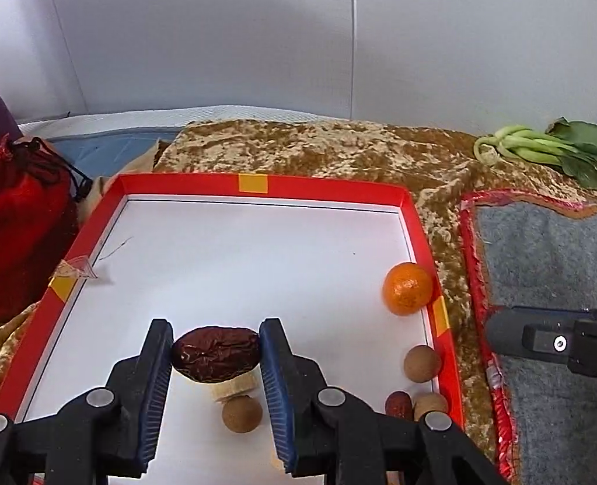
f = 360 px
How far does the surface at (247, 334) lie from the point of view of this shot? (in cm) 11.1
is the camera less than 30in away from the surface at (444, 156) yep
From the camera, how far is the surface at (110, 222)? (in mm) 279
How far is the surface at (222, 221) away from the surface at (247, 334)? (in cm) 19.6
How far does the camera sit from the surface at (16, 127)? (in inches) 13.8
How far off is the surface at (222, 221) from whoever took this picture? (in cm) 29.5
